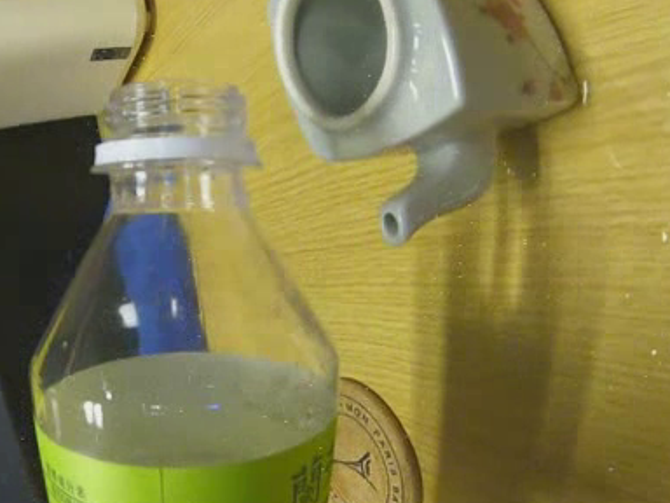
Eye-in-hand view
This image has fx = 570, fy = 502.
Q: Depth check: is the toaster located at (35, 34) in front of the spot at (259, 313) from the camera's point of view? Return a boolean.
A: false
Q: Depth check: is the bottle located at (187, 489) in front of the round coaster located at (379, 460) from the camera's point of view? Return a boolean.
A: true
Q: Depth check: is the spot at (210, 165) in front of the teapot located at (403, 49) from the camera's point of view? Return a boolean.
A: true
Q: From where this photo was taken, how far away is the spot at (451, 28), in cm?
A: I'd say 11.6 cm.
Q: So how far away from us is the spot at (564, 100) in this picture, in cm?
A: It's roughly 15.1 cm from the lens.
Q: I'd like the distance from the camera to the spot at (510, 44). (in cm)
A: The spot at (510, 44) sits about 13.0 cm away.
